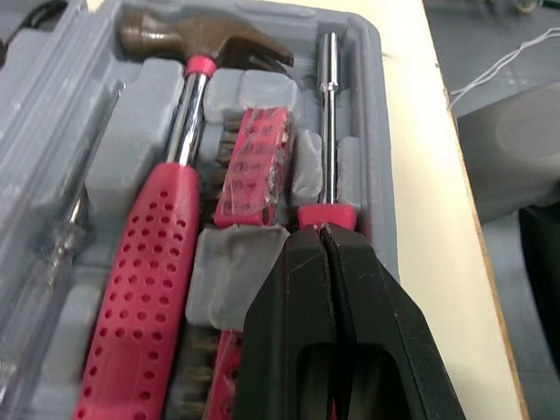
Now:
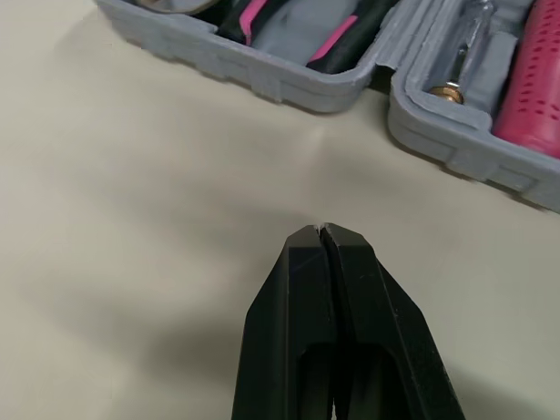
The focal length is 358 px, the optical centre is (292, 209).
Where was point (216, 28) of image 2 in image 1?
out of view
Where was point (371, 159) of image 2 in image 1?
out of view
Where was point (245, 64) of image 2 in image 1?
out of view
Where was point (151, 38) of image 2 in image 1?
out of view
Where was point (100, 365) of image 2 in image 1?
out of view
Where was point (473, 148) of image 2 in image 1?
out of view
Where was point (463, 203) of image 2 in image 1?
out of view
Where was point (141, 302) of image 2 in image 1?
out of view
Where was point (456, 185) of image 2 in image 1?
out of view
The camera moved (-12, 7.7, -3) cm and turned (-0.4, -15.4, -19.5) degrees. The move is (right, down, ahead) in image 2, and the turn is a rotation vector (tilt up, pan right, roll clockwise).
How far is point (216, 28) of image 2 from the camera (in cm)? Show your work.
In image 1: out of view, so can't triangulate
Estimated depth ≈ 13.9 cm
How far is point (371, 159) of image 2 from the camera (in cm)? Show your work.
In image 1: out of view, so can't triangulate
Estimated depth ≈ 12.6 cm
